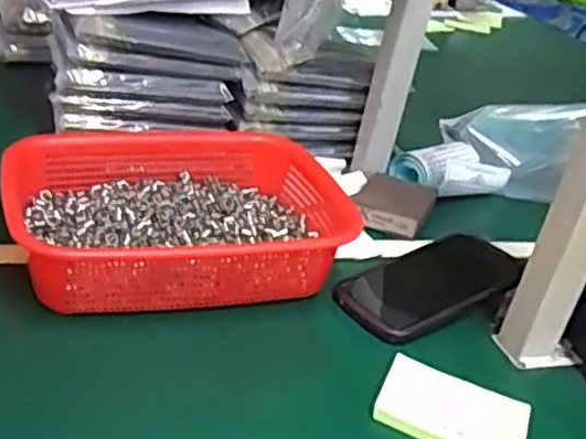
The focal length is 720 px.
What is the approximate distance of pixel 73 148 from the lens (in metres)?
0.660

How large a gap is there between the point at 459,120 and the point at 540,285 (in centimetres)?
51.3

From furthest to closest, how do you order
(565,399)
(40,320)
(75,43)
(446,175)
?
(446,175) > (75,43) > (565,399) > (40,320)

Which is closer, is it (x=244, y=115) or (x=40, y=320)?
(x=40, y=320)

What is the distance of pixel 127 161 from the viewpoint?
0.693 metres

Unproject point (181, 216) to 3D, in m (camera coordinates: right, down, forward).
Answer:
(-0.098, -0.003, 0.623)

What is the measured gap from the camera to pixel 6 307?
1.799ft

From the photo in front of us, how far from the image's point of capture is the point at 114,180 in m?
0.683

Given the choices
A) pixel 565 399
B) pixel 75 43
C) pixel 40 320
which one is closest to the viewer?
pixel 40 320

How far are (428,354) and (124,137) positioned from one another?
0.344m

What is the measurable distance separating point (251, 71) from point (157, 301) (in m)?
0.328

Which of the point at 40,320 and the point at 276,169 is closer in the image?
the point at 40,320

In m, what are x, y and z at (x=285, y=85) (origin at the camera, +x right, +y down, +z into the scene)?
(-0.010, -0.146, 0.791)

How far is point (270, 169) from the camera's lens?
72.7 centimetres

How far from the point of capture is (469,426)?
1.693 feet

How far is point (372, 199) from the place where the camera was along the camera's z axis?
776mm

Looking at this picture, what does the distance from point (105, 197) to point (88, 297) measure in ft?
0.443

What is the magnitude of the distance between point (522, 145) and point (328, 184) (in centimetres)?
32.6

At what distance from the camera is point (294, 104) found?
80.8 cm

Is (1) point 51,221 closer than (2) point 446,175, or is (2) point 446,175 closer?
(1) point 51,221

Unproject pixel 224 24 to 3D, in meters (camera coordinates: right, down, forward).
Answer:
(-0.078, -0.219, 0.807)

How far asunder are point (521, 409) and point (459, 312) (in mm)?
114

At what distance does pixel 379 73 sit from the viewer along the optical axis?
0.817 m
